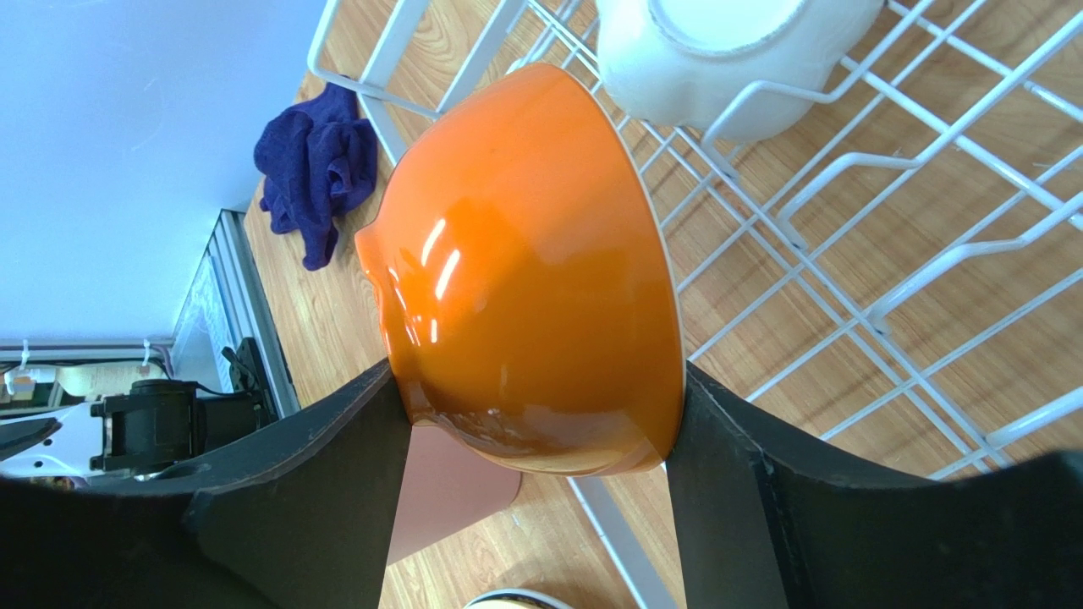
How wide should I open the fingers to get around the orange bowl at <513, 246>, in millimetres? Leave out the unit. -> 64
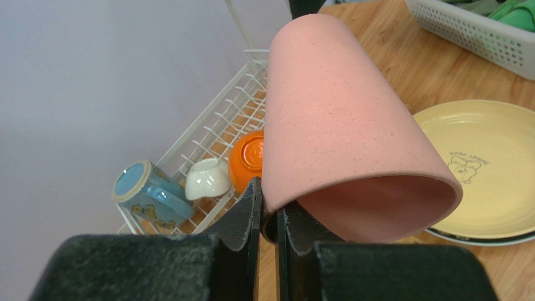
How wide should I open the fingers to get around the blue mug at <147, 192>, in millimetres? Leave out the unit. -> 78
